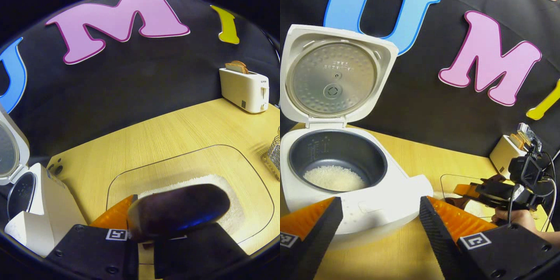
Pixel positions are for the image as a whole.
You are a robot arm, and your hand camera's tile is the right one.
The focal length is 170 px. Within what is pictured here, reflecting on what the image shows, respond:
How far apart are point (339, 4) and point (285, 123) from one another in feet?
1.98

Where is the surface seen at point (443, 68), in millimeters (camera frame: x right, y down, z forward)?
(85, -254, 502)

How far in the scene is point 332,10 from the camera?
0.30m

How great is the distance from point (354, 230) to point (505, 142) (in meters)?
0.80

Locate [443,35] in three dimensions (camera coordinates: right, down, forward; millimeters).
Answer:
(87, -344, 419)

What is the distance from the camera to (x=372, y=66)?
33.5 cm

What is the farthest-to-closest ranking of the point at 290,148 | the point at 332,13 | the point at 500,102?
the point at 500,102
the point at 332,13
the point at 290,148

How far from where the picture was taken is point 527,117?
0.69 metres

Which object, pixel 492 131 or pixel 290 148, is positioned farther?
pixel 492 131

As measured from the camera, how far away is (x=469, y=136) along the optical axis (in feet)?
2.47

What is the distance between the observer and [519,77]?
532 mm

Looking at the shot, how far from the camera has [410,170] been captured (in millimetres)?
599

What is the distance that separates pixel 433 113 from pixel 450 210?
1.790 ft

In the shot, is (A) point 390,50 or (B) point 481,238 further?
(A) point 390,50

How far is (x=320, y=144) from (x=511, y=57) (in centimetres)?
67.6

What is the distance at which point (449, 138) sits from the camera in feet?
2.46

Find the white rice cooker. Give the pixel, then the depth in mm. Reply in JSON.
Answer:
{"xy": [362, 194], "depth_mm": 213}

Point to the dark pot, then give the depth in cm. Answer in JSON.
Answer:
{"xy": [332, 175], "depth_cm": 37.9}

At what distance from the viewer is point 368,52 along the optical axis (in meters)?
0.30
